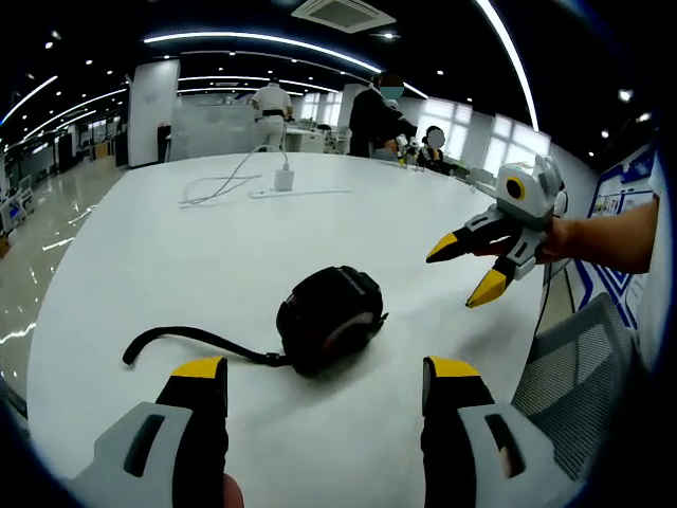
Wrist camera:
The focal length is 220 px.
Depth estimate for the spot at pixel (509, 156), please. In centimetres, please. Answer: 341.0
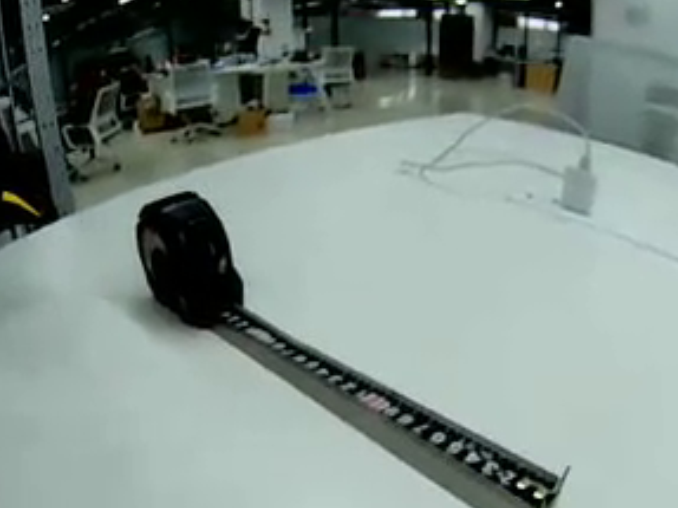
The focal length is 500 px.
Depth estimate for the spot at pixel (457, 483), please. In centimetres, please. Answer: 19.8
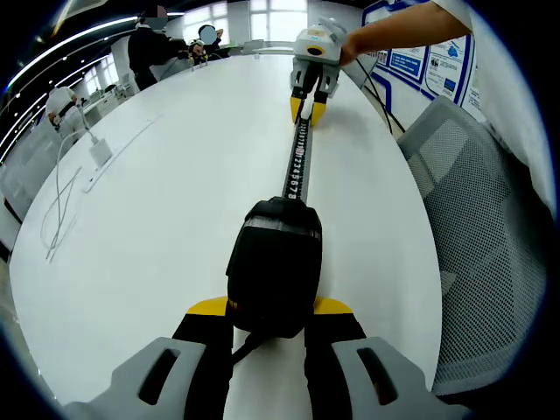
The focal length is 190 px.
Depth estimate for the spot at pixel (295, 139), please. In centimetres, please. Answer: 26.8
